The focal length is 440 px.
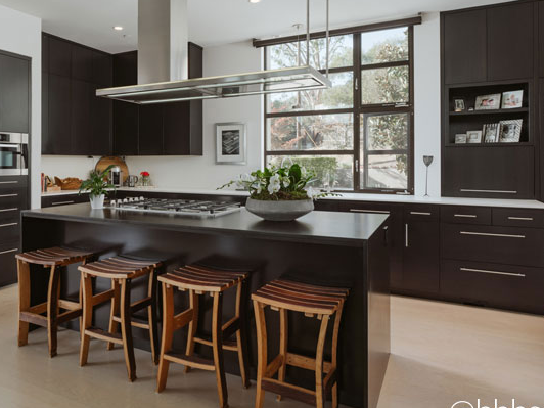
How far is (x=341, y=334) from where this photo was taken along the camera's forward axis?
2.36m

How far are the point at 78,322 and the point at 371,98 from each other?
3.83 metres

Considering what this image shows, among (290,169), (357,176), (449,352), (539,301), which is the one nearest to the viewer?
(290,169)

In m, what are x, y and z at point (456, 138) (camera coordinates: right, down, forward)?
(1.85, -0.67, 4.83)

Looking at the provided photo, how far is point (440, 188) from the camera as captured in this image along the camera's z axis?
191 inches

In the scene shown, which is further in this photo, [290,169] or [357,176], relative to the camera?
[357,176]

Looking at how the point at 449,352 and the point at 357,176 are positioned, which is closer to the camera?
the point at 449,352

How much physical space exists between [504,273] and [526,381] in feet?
4.90

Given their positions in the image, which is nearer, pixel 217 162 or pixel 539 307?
pixel 539 307

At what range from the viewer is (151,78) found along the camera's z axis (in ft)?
11.1

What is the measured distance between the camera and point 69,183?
538cm

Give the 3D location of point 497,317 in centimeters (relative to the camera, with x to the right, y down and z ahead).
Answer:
(181, 92, 395)

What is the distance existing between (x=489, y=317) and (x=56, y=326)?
3367mm

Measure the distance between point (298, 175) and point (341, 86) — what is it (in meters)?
2.98

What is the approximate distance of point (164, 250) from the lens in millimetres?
2807

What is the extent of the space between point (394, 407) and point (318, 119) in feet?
12.0

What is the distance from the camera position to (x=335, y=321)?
7.26ft

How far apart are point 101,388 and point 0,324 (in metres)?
1.41

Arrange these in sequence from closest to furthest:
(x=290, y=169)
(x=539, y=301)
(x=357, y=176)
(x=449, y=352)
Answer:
(x=290, y=169)
(x=449, y=352)
(x=539, y=301)
(x=357, y=176)

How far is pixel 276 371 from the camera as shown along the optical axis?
2.36m

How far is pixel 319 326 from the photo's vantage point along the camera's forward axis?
7.84 ft

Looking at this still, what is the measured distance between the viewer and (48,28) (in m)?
4.69

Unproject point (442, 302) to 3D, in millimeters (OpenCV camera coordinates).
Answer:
(1524, 893, 4335)
